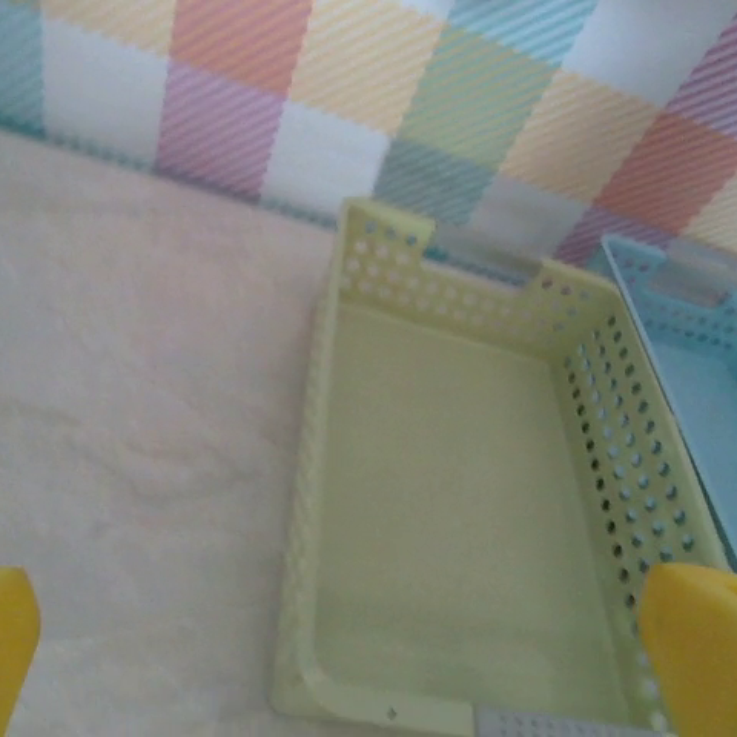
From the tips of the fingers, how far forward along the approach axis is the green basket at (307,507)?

Approximately 125mm

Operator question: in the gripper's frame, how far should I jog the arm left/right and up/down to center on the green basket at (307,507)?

Left 10mm, down 83mm

